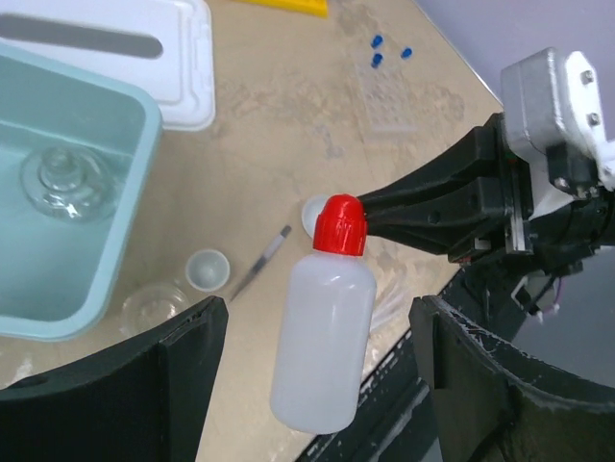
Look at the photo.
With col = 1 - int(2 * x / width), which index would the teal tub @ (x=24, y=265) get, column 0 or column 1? column 1
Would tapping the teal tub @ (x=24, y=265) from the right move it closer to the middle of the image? no
